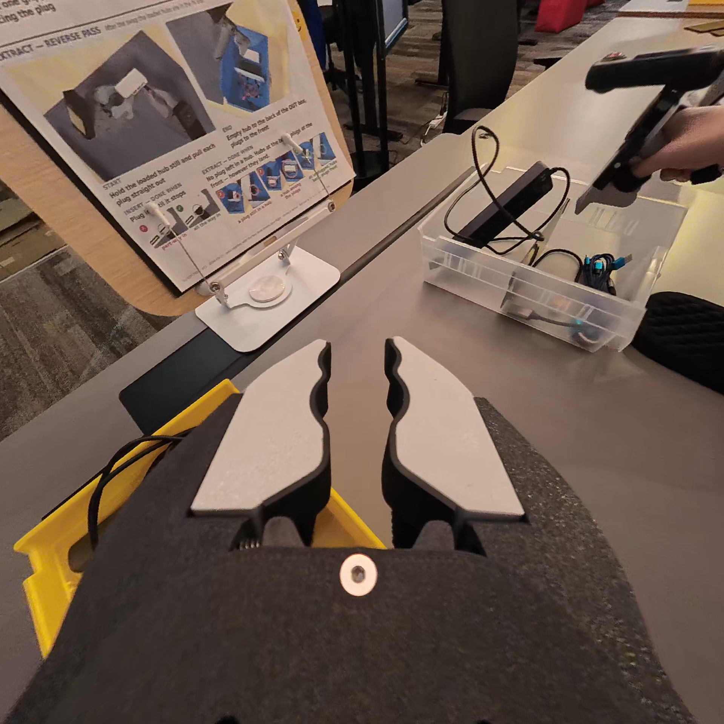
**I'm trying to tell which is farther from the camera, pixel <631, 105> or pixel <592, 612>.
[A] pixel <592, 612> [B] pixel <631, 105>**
[B] pixel <631, 105>

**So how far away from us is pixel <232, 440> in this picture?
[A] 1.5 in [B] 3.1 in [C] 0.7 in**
[B] 3.1 in

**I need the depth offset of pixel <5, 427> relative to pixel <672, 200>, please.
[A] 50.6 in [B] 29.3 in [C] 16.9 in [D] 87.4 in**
[B] 29.3 in

